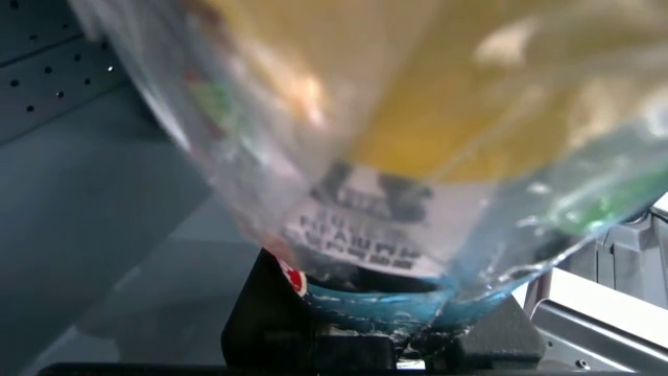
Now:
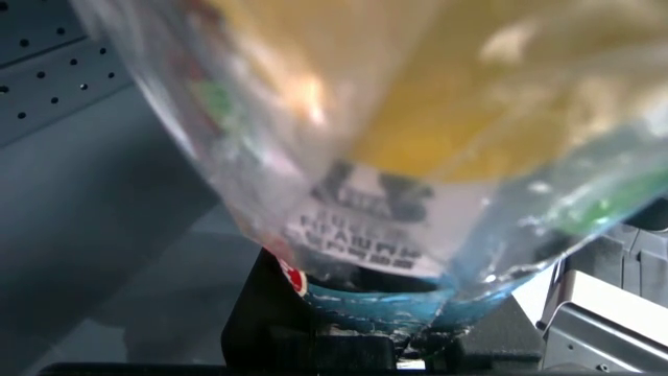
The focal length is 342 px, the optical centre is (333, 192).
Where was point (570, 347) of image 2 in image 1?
[550, 344]
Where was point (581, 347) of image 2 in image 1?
[562, 344]
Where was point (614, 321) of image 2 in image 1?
[594, 317]
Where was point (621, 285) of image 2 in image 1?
[596, 279]
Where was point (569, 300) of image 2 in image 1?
[547, 297]
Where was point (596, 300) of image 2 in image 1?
[576, 297]
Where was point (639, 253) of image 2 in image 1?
[612, 245]
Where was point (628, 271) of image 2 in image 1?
[602, 264]
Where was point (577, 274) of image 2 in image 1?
[554, 270]
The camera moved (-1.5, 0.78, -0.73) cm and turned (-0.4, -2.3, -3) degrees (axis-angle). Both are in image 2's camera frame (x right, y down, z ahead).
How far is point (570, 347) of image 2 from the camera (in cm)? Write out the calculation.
Match in image 1: (550, 344)
Lens distortion: small
Without the rotation = (550, 344) rotated by (0.4, 2.3, 3) degrees = (561, 357)
Disparity in y = 357 - 347 = 10 px
Pixels from centre = 357 - 192 = 165 px
Depth = (focal length * move down - pixels from centre * move ahead) / disparity = (342 * 0.78 - 165 * (-0.73)) / 10 = (266.76 - (-120.45)) / 10 = 387.21 / 10 = 38.7 cm
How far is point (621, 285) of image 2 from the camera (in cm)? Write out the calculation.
Match in image 1: (596, 279)
Lens distortion: small
Without the rotation = (596, 279) rotated by (0.4, 2.3, 3) degrees = (613, 294)
Disparity in y = 294 - 285 = 9 px, too small to triangulate
Estimated depth ≈ 39.4 cm
